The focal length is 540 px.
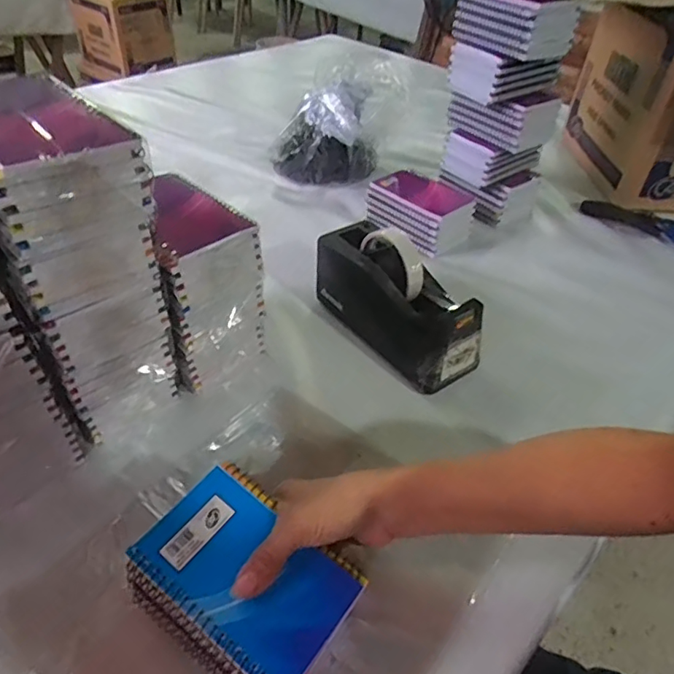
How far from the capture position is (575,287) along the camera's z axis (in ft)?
2.27

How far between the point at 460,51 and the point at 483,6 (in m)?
0.06

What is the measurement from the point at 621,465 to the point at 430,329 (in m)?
0.21

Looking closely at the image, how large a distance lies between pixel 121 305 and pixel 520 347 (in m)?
0.42

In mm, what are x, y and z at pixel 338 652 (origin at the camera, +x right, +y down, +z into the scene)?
(1, 220, 375)

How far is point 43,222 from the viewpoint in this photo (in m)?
0.31

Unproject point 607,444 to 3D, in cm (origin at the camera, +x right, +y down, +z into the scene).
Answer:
(18.0, 7.2, 35.7)

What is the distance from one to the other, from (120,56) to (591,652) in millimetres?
2268

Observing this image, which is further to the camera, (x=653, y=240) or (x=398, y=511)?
(x=653, y=240)

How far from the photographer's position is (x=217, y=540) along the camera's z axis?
0.36 metres

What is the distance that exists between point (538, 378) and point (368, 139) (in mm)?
479

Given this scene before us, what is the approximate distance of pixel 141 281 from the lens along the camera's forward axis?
1.311 feet

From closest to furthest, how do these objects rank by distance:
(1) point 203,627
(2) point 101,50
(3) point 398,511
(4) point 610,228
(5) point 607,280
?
(1) point 203,627, (3) point 398,511, (5) point 607,280, (4) point 610,228, (2) point 101,50

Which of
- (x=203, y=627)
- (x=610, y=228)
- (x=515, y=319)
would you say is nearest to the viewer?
(x=203, y=627)

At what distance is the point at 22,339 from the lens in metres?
0.36

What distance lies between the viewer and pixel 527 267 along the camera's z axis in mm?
718

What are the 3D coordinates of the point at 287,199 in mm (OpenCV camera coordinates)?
(-77, -211, 823)

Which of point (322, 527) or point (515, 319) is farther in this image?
point (515, 319)

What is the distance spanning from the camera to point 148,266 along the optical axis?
0.40 m

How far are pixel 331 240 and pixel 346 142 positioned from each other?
0.29 m

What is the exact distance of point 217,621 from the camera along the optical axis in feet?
1.06

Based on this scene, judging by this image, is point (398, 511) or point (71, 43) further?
point (71, 43)

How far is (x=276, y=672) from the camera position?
312 millimetres
